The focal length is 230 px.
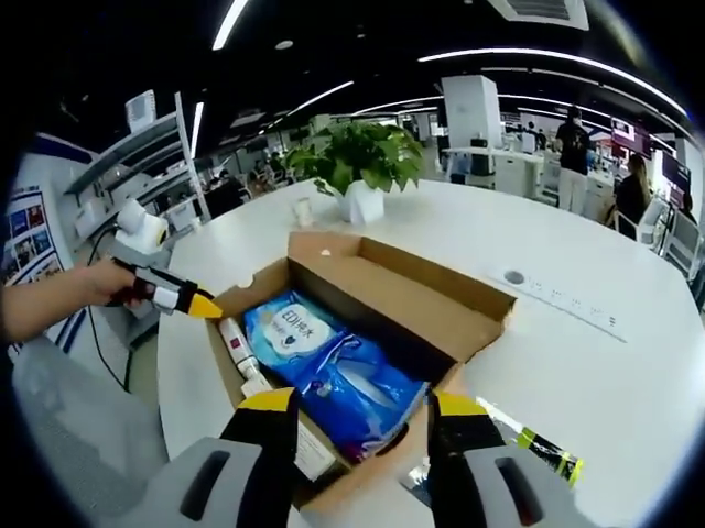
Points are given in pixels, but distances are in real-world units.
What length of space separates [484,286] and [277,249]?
1.727 feet

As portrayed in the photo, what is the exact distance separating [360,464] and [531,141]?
5.716 m

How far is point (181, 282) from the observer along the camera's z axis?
24.0cm

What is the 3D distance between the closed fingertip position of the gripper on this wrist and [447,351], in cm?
6.5

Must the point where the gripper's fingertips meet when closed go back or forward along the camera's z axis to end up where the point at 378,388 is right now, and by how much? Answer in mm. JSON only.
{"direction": "forward", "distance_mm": 49}

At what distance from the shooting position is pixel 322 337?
0.884 ft

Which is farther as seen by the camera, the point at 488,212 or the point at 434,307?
the point at 488,212

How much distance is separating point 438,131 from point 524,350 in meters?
6.132

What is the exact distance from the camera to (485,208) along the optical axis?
0.643 m

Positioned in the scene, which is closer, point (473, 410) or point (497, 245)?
point (473, 410)

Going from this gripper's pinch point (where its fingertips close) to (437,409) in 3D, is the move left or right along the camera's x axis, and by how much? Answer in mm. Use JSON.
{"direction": "right", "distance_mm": 20}

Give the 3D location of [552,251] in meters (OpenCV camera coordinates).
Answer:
(0.433, -0.073, 0.398)

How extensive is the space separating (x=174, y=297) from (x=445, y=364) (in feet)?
0.976

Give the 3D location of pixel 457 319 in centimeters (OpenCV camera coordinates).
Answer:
(11.1, 4.2, 25.4)

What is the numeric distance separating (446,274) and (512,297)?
10.3cm

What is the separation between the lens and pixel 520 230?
19.46 inches

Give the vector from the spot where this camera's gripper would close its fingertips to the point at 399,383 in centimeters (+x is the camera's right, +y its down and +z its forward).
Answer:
(1.9, 2.6, 4.9)

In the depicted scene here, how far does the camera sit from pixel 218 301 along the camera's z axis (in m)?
0.289

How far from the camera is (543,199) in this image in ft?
6.957

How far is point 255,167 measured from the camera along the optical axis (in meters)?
5.180

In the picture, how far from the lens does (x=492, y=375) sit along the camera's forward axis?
221 mm

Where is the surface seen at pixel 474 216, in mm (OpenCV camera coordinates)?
(324, -194, 600)

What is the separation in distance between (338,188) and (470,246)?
0.319 meters

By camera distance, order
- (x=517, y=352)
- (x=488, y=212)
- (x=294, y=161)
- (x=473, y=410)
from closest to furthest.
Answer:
1. (x=473, y=410)
2. (x=517, y=352)
3. (x=294, y=161)
4. (x=488, y=212)

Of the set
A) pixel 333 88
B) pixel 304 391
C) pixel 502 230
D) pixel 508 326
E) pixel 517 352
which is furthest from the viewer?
pixel 333 88

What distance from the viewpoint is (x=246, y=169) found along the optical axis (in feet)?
16.731
